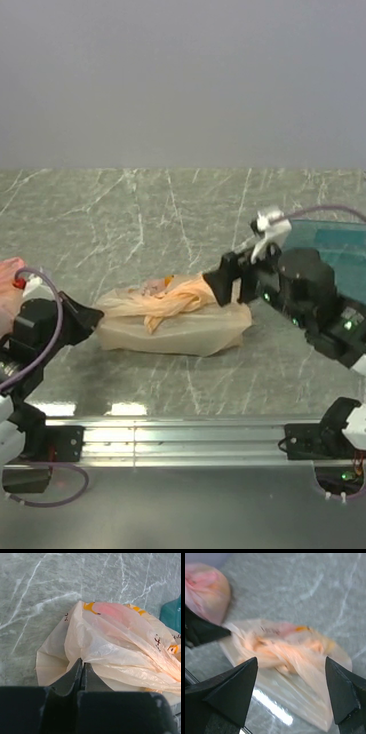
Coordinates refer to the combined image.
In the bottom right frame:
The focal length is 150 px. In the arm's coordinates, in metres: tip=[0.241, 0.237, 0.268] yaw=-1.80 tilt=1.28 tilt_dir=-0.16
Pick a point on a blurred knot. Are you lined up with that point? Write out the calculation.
Blurred knot: pixel (281, 654)
Where the gripper would land if lowered vertically: (308, 678)
Error right in the picture: about -0.046 m
Error up in the picture: about 0.042 m
Picture right, in the arm's axes = (cos(yaw), sin(yaw)) = (cos(-1.80), sin(-1.80)) = (-0.227, -0.974)
Picture up, in the arm's axes = (-sin(yaw), cos(yaw)) = (0.974, -0.227)
Move = error right * picture right + error up * picture up = -0.046 * (-0.227, -0.974) + 0.042 * (0.974, -0.227) = (0.051, 0.035) m
Target = tip + move = (0.241, 0.237) + (0.051, 0.035) = (0.292, 0.272) m
Distance to move = sqrt(0.051^2 + 0.035^2) = 0.062 m
Lined up (within 0.02 m)? 0.062 >= 0.02, so no
